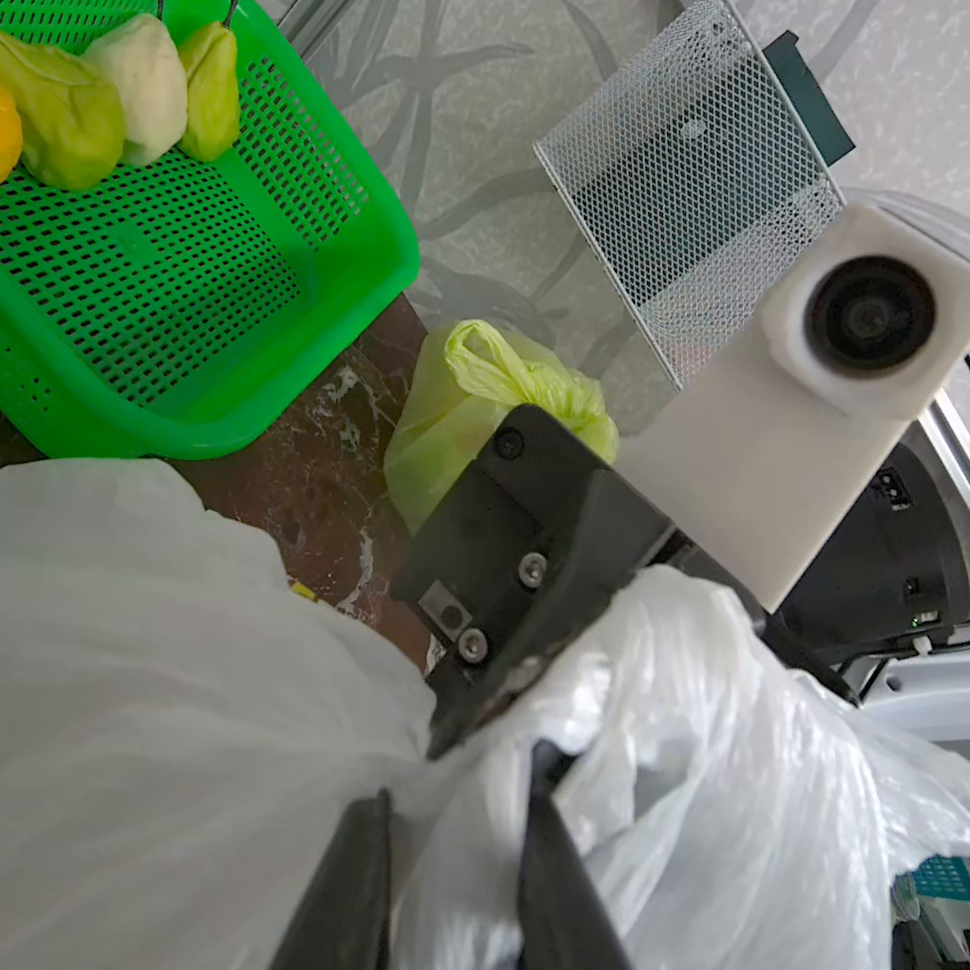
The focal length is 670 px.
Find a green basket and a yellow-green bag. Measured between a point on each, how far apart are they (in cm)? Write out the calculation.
Green basket: at (146, 307), depth ~ 43.7 cm
Yellow-green bag: at (486, 373), depth ~ 47.7 cm
Difference in the image plane ~ 22.6 cm
Depth difference = 47.7 - 43.7 = 4.0 cm
Straight-line distance = sqrt(difference in the image plane**2 + depth difference**2) = sqrt(22.6**2 + 4.0**2) = 23.0 cm
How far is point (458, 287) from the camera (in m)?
0.781
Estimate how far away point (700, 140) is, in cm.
55.7
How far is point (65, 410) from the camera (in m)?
0.301
